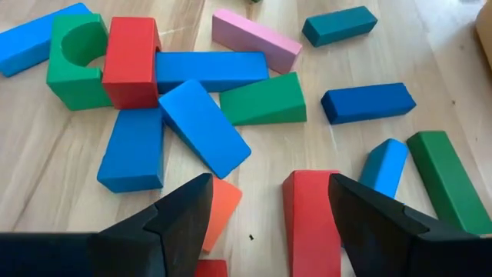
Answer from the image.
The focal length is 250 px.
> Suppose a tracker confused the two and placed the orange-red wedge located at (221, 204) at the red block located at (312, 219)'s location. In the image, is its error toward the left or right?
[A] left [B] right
B
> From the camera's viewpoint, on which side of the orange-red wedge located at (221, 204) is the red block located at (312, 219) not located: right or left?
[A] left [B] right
A
